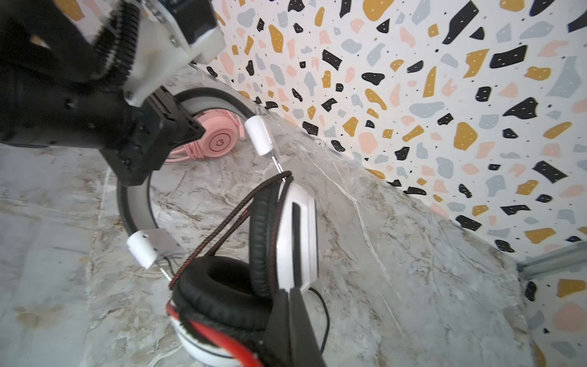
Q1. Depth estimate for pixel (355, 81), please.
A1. about 505 millimetres

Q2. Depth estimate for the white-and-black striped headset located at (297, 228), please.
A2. about 166 millimetres

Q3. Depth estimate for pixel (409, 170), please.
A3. about 560 millimetres

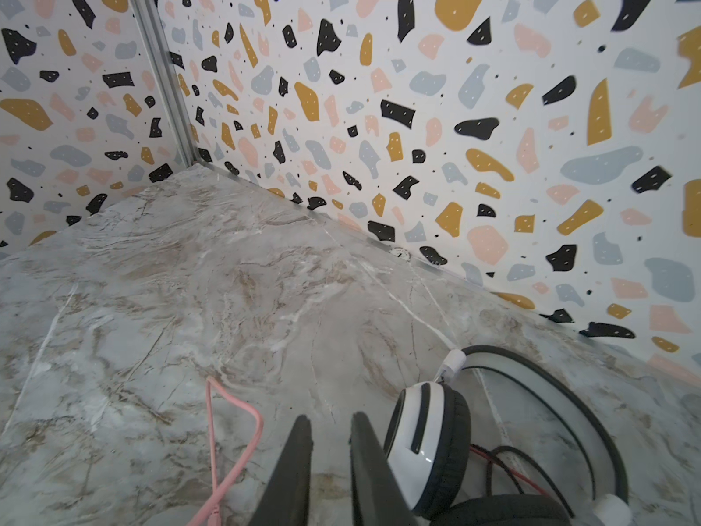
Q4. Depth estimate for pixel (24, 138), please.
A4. about 469 millimetres

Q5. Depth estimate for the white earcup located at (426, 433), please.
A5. about 233 millimetres

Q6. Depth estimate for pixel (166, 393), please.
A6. about 326 millimetres

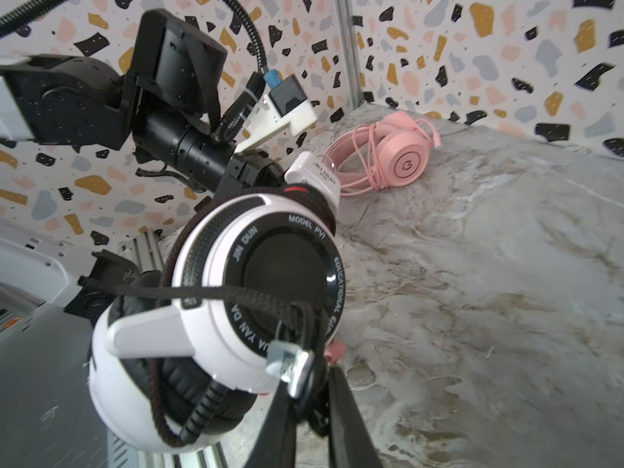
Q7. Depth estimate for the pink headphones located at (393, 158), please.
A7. about 468 millimetres

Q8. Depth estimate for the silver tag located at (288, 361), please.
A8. about 80 millimetres

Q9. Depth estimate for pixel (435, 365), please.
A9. about 310 millimetres

